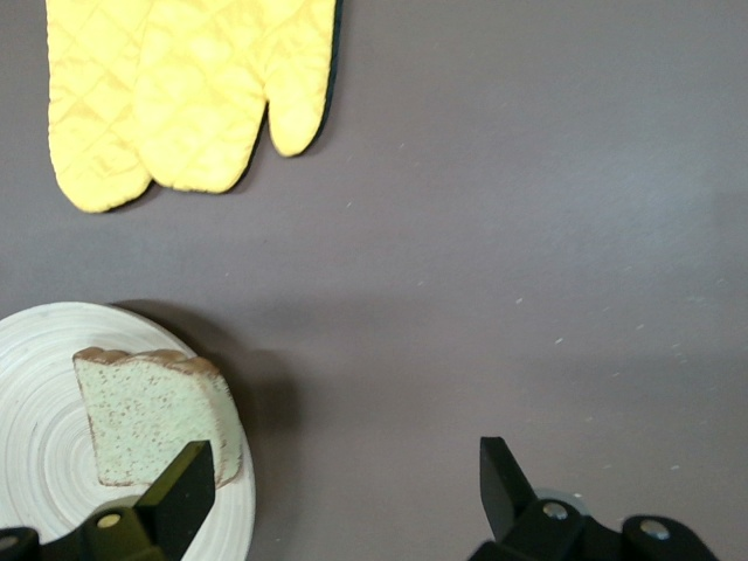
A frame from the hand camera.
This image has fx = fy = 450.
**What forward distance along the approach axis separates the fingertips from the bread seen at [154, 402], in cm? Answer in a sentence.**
Projected onto the approach axis, the distance from the fingertips to the bread seen at [154, 402] comes to 16.6cm.

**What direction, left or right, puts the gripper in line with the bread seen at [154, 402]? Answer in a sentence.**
Relative to my fingers, the bread seen at [154, 402] is on my left.

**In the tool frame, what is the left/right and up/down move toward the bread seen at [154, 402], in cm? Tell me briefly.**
Go 15.2cm left and 4.9cm down.

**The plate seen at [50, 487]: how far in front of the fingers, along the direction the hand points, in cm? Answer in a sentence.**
The forward offset of the plate seen at [50, 487] from the gripper's fingertips along the gripper's axis is 22.4cm.

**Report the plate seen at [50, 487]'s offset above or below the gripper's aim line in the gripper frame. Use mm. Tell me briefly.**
You'd move 151mm down.

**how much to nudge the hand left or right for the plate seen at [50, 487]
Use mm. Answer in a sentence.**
Centering the tool tip on the plate seen at [50, 487] calls for a sideways translation of 279mm left.

